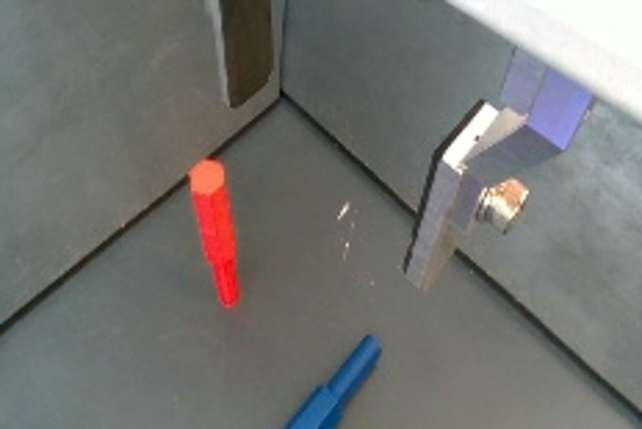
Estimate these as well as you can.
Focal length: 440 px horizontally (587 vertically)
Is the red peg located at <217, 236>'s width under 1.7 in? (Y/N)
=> Y
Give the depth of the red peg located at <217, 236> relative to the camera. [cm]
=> The depth is 27.6 cm.
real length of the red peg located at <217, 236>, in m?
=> It's 0.100 m long.
